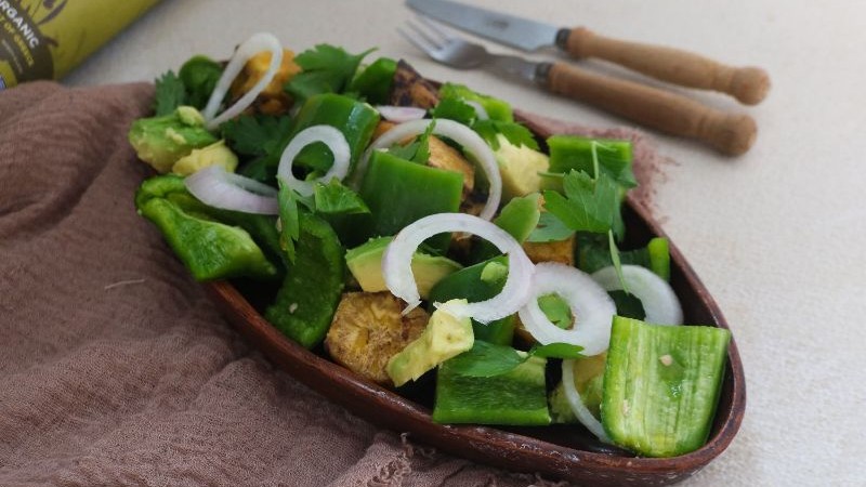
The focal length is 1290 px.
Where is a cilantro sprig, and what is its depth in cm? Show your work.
Position in the image: (506, 357)
Endpoints: (449, 364), (582, 349)
Size in the image = √((582 - 449)² + (364 - 349)²) = 134 px
True size ≈ 4.7 cm
Depth = focal length × true size / size in the image = 1290 × 4.7 / 134 = 45.2 cm
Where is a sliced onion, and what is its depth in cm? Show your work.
Position in the image: (467, 225)
Endpoints: (385, 249), (532, 281)
Size in the image = √((532 - 385)² + (281 - 249)²) = 150 px
True size ≈ 5.4 cm
Depth = focal length × true size / size in the image = 1290 × 5.4 / 150 = 46.4 cm
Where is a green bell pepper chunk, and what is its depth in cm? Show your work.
Position in the image: (200, 234)
Endpoints: (140, 188), (270, 278)
Size in the image = √((270 - 140)² + (278 - 188)²) = 158 px
True size ≈ 6.1 cm
Depth = focal length × true size / size in the image = 1290 × 6.1 / 158 = 49.8 cm
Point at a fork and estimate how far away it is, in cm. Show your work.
Position in the image: (592, 90)
Endpoints: (397, 28), (751, 139)
Size in the image = √((751 - 397)² + (139 - 28)²) = 371 px
True size ≈ 18.7 cm
Depth = focal length × true size / size in the image = 1290 × 18.7 / 371 = 65.0 cm
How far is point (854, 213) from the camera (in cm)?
60.4
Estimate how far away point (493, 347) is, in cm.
45.1
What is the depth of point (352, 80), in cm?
56.0
